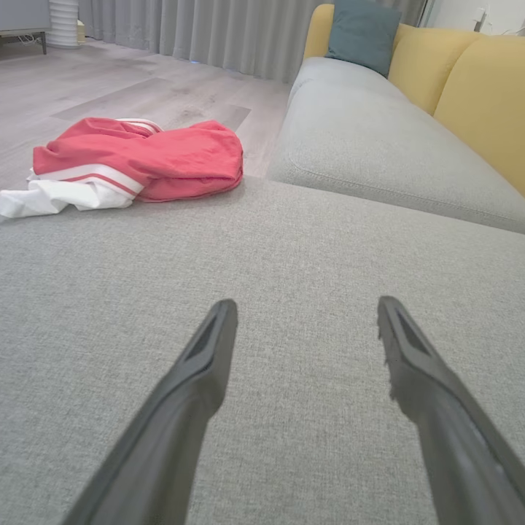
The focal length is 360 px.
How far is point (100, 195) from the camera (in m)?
0.315
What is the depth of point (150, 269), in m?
0.269
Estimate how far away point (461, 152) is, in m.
0.890
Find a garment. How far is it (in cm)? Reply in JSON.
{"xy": [119, 161], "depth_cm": 31.8}
